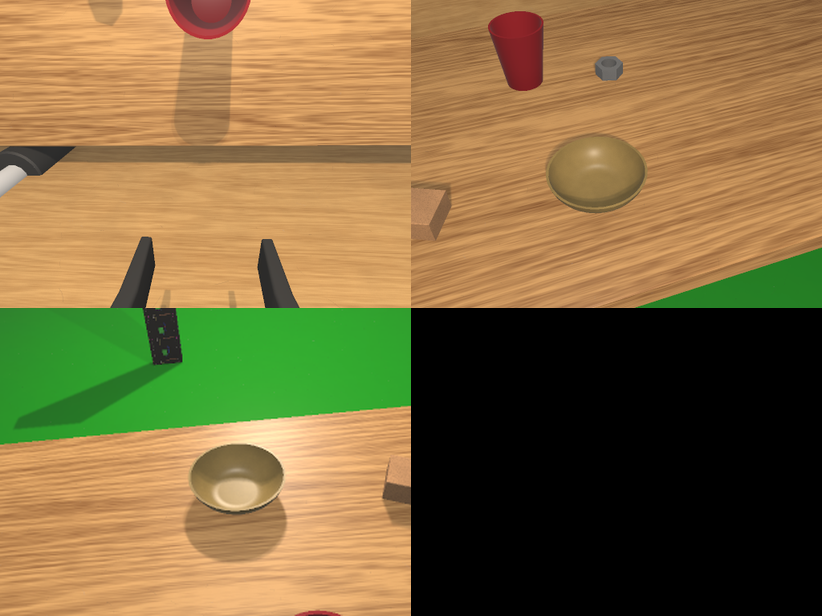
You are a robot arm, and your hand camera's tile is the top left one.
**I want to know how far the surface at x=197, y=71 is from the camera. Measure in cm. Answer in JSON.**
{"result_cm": 35.9}

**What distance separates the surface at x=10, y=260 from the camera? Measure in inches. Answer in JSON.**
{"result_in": 10.7}

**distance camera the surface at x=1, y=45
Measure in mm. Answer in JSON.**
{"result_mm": 358}

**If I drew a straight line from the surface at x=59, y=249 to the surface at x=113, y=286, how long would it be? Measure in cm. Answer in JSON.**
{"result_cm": 8.9}

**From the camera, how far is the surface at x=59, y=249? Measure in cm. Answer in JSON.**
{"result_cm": 28.4}

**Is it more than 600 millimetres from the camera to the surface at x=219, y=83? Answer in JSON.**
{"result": false}

